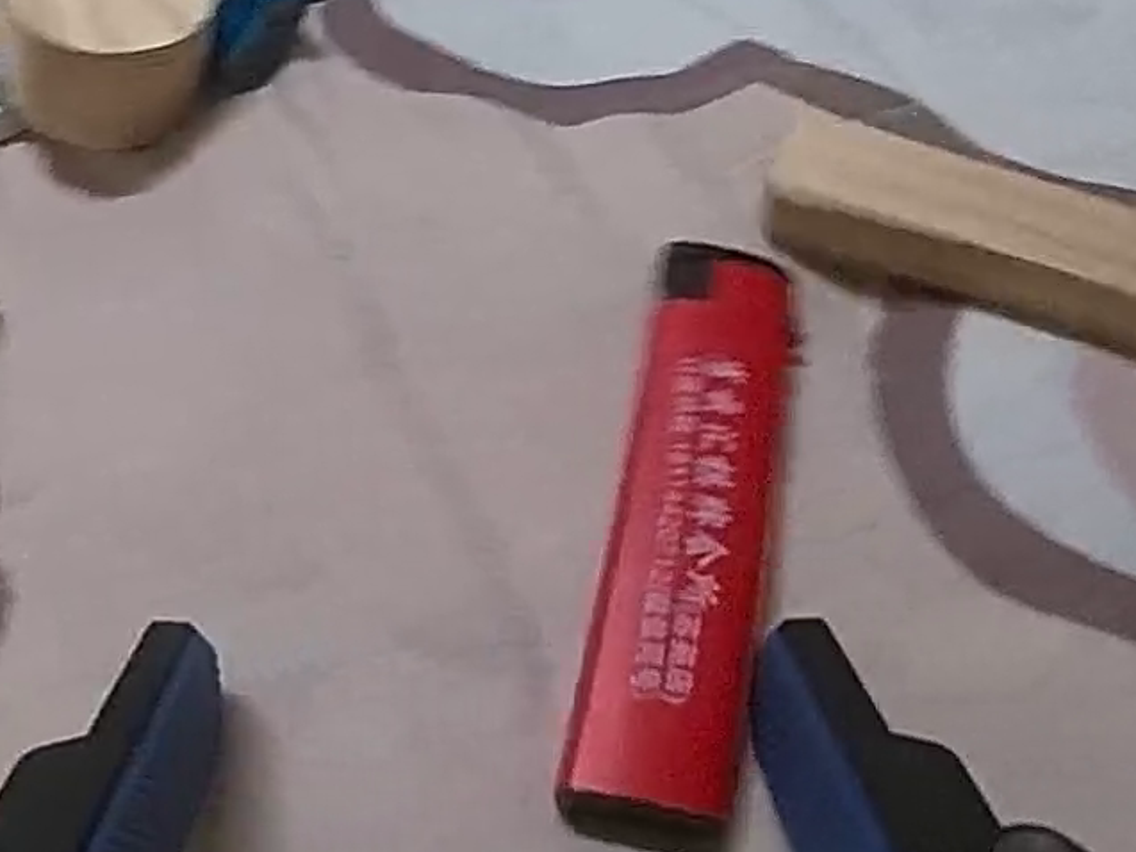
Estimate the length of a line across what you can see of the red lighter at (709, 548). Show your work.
True span: about 1.8 cm
Opposite edges: (611, 530), (763, 559)
Apparent span = sqrt((763 - 611)^2 + (559 - 530)^2) = 155 px
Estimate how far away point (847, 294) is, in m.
0.15
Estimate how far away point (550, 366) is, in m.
0.15
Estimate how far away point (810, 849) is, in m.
0.09
